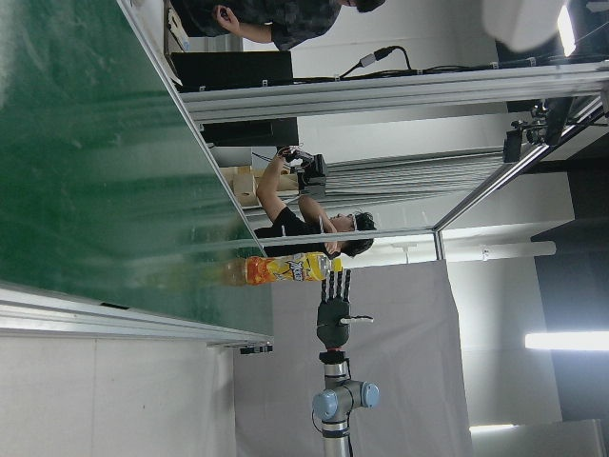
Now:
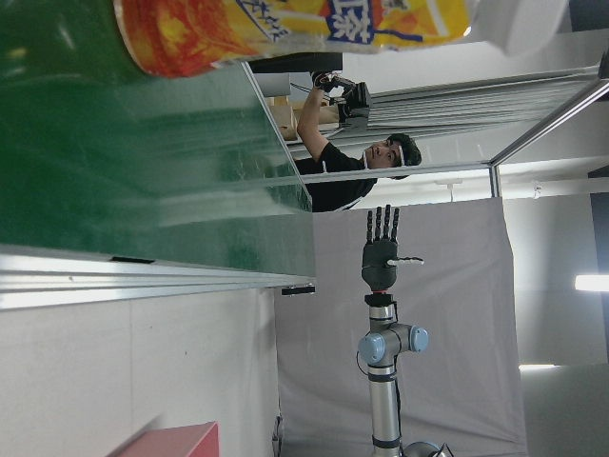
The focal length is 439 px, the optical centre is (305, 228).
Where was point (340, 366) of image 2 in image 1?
[297, 427]
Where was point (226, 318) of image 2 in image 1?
[185, 376]
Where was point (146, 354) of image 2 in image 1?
[107, 405]
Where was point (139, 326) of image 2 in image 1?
[102, 377]
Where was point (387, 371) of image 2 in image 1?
[340, 427]
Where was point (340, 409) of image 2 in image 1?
out of view
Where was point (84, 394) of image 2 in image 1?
[50, 438]
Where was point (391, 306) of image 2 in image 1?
[344, 363]
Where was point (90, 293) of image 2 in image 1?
[91, 323]
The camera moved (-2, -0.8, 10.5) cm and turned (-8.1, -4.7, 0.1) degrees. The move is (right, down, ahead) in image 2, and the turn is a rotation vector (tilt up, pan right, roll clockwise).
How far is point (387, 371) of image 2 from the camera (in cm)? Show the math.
In image 1: (340, 427)
Lens distortion: small
Without the rotation = (340, 427) rotated by (8.1, 4.7, -0.1) degrees = (374, 358)
Disparity in x = 374 − 387 = -13 px
Pixels from centre = 374 − 305 = 69 px
Depth = (focal length × move right − pixels from centre × move ahead) / disparity = (439 × (-2) − 69 × 10.5) / (-13) = (-878 − 724.5) / (-13) = -1602.5 / (-13) = 123.3 cm
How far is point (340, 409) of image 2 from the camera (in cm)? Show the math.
In image 1: out of view, so can't triangulate
Depth ≈ 172.5 cm
